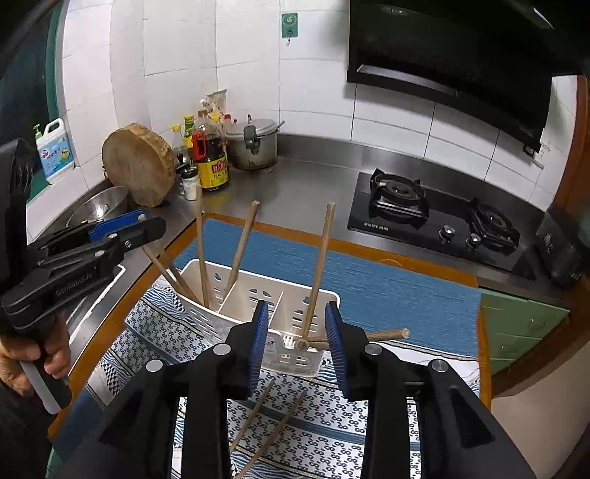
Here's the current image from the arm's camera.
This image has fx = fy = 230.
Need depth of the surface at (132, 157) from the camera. approximately 557 mm
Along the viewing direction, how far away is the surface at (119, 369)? approximately 276 mm
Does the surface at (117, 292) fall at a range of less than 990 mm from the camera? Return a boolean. true
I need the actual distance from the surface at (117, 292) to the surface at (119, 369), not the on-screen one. approximately 218 mm
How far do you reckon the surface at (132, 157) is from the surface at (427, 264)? approximately 920 mm
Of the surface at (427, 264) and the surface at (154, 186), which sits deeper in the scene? the surface at (154, 186)
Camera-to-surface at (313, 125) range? approximately 882 mm
